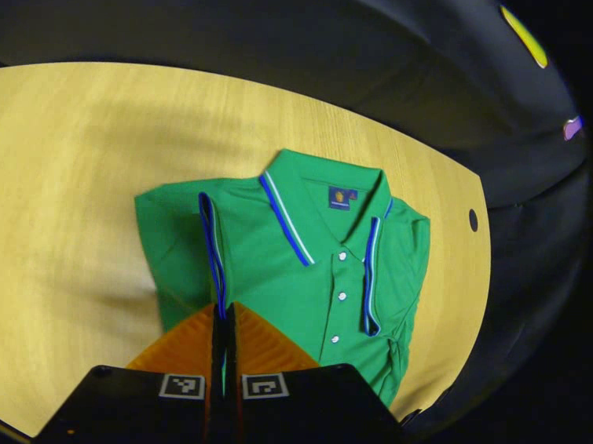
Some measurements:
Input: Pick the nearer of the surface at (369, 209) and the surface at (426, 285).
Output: the surface at (369, 209)
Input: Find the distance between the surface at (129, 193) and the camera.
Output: 17.3 centimeters
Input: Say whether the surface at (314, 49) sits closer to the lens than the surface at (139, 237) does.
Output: no
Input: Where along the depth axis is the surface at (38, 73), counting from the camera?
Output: 12.4 centimeters
